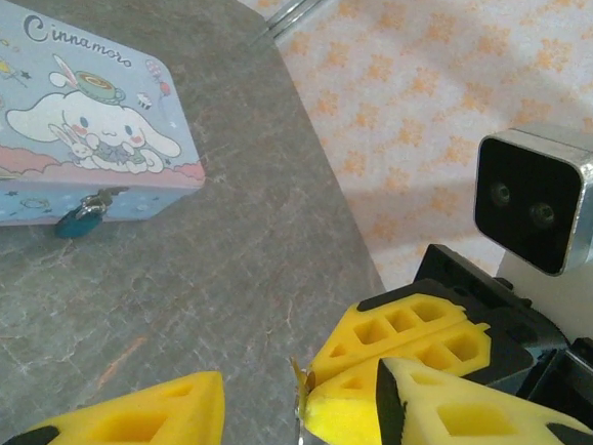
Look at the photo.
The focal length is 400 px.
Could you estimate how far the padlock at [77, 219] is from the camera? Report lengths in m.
I'd estimate 0.29 m.
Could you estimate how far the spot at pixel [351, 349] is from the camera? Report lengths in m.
I'd estimate 0.13 m.
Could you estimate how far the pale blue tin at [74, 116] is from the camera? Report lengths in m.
I'd estimate 0.27 m.
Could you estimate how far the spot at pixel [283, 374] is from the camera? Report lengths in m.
I'd estimate 0.44 m.
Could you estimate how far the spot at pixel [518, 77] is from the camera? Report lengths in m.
I'd estimate 0.67 m.
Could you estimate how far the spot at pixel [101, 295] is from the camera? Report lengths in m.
I'd estimate 0.31 m.
